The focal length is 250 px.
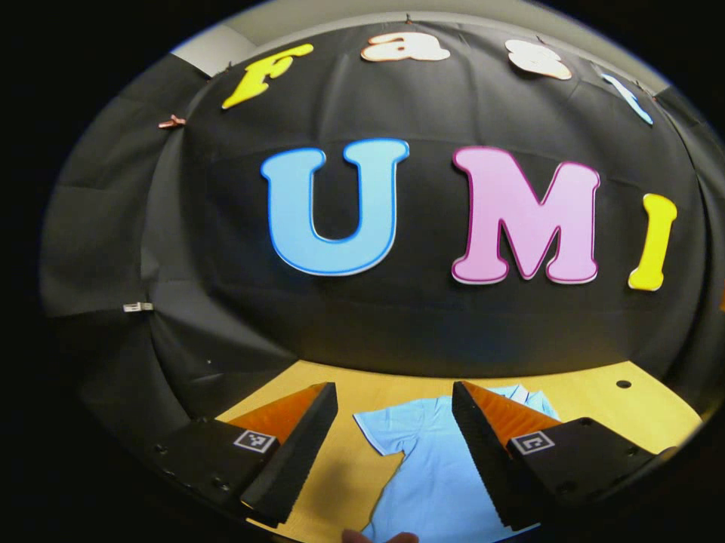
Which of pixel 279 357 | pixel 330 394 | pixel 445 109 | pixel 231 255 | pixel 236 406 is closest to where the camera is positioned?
pixel 330 394

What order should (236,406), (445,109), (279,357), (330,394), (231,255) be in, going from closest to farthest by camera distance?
(330,394) → (445,109) → (236,406) → (231,255) → (279,357)

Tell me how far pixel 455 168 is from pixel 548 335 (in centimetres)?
49.7

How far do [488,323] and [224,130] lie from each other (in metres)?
0.889

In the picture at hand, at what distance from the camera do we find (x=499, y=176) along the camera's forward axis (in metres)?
0.388

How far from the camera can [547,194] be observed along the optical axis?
0.366m

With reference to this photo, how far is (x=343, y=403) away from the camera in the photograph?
500 millimetres

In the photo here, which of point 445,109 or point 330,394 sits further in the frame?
point 445,109

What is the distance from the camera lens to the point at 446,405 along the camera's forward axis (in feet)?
1.561

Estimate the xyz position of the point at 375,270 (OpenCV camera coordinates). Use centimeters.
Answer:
(2.7, -0.3, 50.5)

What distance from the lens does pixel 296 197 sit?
486mm

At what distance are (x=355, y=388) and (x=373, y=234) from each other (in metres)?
0.448

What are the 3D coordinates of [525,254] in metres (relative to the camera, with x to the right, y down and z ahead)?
(0.327, -0.042, 0.409)

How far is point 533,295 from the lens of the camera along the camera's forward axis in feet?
1.401

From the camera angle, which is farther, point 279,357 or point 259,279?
point 279,357

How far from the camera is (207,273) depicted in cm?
59.3

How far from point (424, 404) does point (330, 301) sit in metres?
0.366

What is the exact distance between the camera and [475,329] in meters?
0.497

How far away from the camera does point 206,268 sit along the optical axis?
58.9cm

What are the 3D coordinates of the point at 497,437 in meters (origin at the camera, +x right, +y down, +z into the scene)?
(0.051, 0.077, 0.064)

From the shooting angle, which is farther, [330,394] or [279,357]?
[279,357]

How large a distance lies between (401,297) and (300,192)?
33.7cm

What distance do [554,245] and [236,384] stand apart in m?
0.999
